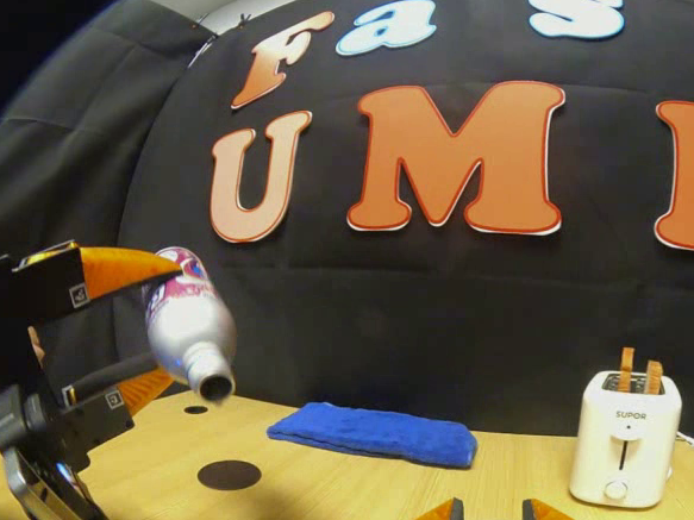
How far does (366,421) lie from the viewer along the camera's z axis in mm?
641

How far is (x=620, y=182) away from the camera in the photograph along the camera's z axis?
480 mm

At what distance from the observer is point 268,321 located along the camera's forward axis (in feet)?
2.738

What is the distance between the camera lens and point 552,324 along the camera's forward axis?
0.539m

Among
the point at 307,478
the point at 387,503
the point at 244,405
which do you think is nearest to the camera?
the point at 387,503

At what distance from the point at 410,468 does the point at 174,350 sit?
448 mm

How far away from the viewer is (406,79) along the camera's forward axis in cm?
70.7

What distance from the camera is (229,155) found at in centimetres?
94.5

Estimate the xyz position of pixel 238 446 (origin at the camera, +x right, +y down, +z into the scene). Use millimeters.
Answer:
(-220, 346, 588)

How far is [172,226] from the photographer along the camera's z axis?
1.058m

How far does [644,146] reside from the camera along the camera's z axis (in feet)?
1.500

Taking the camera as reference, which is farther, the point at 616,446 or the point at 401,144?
the point at 401,144

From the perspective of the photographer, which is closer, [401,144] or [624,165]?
[624,165]

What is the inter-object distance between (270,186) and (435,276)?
44.8 centimetres

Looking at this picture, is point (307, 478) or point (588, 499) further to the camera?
point (307, 478)

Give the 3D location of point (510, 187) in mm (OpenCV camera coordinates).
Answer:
(256, -145, 580)

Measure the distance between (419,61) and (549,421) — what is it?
0.851m

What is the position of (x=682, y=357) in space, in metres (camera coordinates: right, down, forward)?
(0.524, 0.157, 0.410)

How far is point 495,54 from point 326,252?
55.4cm

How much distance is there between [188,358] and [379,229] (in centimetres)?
53.2

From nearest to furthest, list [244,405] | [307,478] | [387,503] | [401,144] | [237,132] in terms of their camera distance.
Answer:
[387,503]
[307,478]
[401,144]
[244,405]
[237,132]

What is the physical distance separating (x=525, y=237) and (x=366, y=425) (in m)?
0.466

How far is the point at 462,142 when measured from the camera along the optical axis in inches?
24.70
